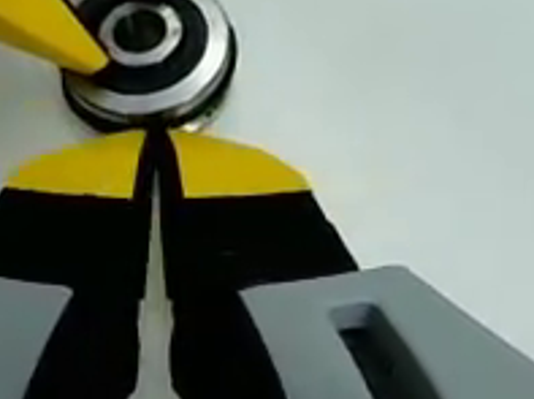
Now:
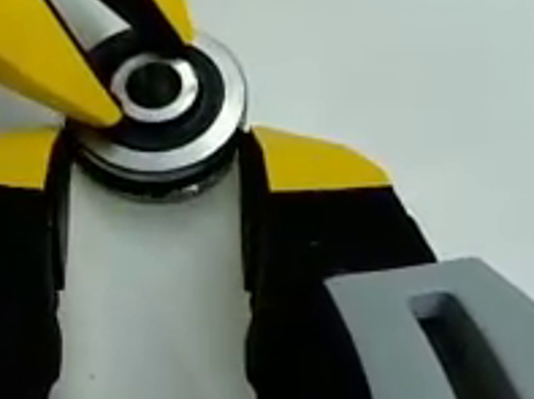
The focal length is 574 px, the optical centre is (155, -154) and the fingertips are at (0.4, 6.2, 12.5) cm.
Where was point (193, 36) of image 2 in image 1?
out of view
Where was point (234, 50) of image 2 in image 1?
out of view
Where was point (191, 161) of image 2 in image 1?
[178, 101]
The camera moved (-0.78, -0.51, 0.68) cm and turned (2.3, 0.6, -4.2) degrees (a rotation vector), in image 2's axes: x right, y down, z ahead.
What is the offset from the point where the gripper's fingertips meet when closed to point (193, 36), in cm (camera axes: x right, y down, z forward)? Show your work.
In image 1: out of view, so can't triangulate
Estimated depth: about 13.2 cm
Right of the camera = (x - centre x) * depth / focal length = (193 - 155) * 13.2 / 574 = 0.9 cm
Down from the camera = (y - centre y) * depth / focal length = (36 - (-154)) * 13.2 / 574 = 4.4 cm
From the fingertips = (right, down, depth) - fingertips = (0.9, 4.4, 13.2) - (0.4, 6.2, 12.5) = (0.5, -1.8, 0.7) cm
Between the fingers? maybe
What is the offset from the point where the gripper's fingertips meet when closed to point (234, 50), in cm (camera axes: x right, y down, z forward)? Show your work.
In image 1: out of view, so can't triangulate
Estimated depth: about 15.1 cm
Right of the camera: about 2.2 cm
Down from the camera: about 5.6 cm
From the fingertips = (right, down, depth) - fingertips = (2.2, 5.6, 15.1) - (0.4, 6.2, 12.5) = (1.8, -0.6, 2.6) cm
Between the fingers? no
